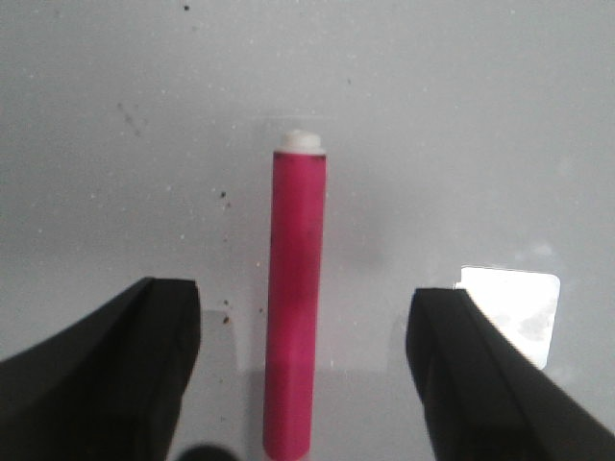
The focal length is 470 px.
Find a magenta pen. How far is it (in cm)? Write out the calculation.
Location: (300, 162)
Edge pixels: (269, 294), (317, 296)
Size in pixels = √((317 − 269)² + (296 − 294)²) = 48 px
Physical size ≈ 1.5 cm
Distance = focal length × physical size ÷ size in pixels = 470 × 1.5 ÷ 48 = 14.7 cm
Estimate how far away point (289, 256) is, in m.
0.14
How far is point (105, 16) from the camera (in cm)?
14.4
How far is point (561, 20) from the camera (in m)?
0.14
